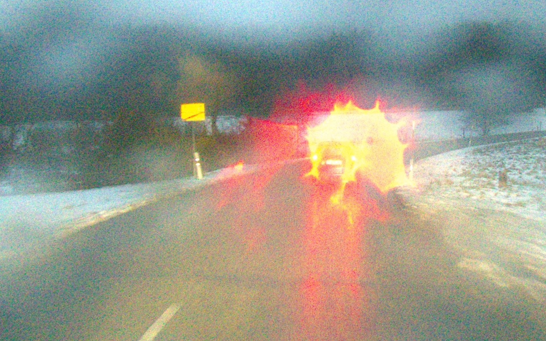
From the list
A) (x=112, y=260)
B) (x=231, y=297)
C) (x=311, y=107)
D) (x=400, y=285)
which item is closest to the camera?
(x=231, y=297)

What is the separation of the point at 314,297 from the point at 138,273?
237 centimetres

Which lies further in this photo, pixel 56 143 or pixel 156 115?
pixel 56 143

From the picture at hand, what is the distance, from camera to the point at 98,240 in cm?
1053

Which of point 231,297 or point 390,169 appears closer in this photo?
point 231,297

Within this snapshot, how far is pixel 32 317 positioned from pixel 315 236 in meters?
5.71

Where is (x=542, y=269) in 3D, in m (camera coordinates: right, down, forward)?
(3.54, 1.25, 8.57)

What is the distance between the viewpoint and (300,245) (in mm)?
10346

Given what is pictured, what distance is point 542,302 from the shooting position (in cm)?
693

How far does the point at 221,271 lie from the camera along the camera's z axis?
27.1ft

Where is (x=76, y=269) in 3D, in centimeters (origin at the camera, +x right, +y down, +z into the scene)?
(-241, 116, 849)

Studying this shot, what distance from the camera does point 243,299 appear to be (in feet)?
22.6

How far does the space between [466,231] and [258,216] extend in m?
4.23

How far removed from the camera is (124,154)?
37.1 metres

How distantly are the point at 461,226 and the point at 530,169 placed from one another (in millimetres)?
23327

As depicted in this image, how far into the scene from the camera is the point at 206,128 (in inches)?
980

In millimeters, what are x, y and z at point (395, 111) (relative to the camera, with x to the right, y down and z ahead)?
(4456, -2026, 23897)

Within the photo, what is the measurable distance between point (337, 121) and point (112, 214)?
32.0 ft

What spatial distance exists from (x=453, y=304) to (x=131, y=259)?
4268 millimetres

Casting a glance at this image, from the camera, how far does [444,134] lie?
76.8 ft

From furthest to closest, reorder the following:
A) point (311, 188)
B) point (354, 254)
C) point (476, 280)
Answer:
1. point (311, 188)
2. point (354, 254)
3. point (476, 280)

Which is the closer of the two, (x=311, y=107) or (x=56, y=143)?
(x=56, y=143)

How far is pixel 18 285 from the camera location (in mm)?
7512
